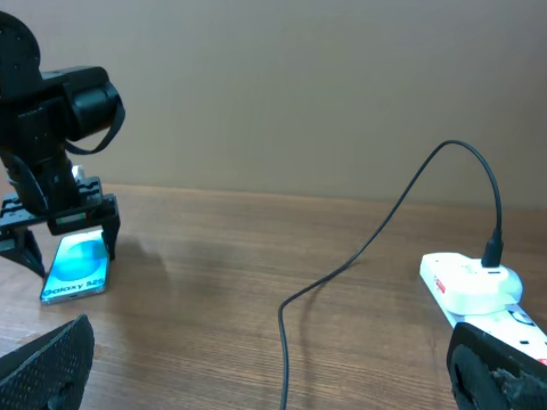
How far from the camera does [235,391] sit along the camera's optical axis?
11.52 inches

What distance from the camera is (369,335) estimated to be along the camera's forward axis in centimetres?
34.3

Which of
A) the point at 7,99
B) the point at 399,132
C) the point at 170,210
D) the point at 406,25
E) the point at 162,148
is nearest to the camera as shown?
the point at 7,99

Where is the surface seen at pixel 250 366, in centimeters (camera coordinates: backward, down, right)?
(-31.4, 13.7, -2.0)

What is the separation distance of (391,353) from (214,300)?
183 mm

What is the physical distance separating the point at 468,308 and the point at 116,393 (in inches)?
11.91

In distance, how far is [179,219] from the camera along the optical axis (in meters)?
0.568

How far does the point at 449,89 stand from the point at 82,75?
1.530 ft

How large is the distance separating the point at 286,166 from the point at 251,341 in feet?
1.128

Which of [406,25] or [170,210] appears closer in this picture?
[406,25]

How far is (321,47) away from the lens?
1.748 feet

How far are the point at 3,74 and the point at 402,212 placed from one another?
1.679ft

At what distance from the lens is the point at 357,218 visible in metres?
0.556

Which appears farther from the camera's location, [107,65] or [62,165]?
[107,65]

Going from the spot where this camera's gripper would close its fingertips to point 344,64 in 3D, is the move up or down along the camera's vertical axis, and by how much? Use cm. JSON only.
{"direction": "up", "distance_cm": 23.9}

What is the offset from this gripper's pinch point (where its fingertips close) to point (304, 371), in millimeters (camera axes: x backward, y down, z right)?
(-213, 105, 27)

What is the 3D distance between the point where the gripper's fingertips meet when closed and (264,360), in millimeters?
247

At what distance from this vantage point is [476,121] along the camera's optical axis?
53.1 cm

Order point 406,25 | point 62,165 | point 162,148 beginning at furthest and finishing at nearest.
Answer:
point 162,148 → point 406,25 → point 62,165

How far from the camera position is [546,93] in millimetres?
497

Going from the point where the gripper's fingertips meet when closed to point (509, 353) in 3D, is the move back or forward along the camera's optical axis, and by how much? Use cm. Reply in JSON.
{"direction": "back", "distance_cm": 2.1}

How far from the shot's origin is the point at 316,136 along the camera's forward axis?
59.0 centimetres

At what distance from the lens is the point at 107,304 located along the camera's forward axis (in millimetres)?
391

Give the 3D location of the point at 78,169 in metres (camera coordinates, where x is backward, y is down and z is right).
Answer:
(-0.410, -0.040, -0.219)

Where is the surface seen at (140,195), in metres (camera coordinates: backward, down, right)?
(-0.657, -0.017, -0.237)

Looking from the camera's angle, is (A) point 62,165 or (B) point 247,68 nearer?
(A) point 62,165

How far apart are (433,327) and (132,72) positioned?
57.4cm
